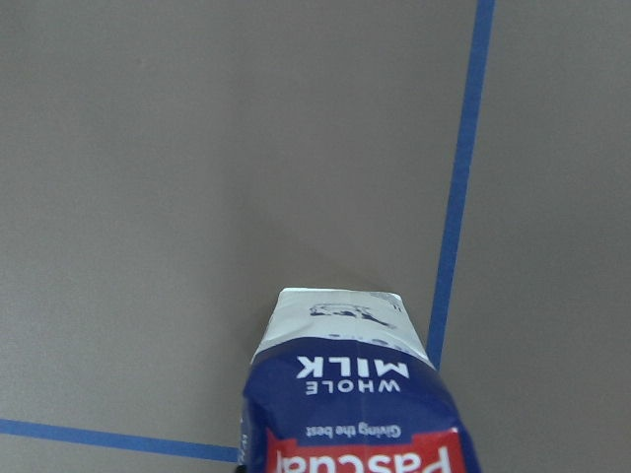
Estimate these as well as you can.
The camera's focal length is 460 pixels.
**camera to the spot at x=304, y=374 distance pls
Report lengths in centimeters.**
15.5 centimeters.

**Out of the spot at x=471, y=312 and the spot at x=287, y=335, which is closer in?**
The spot at x=287, y=335.

**Depth to the spot at x=470, y=191, please. Report lengths in centimeters.**
27.2 centimeters.

**i need the depth for the spot at x=495, y=421
Report lengths in centimeters.**
28.9 centimeters.

**depth from camera for the spot at x=580, y=290
Report lengths in centimeters.**
27.8 centimeters.

**Camera-to-spot at x=199, y=253 range? Report lengths in centimeters.**
28.2 centimeters.

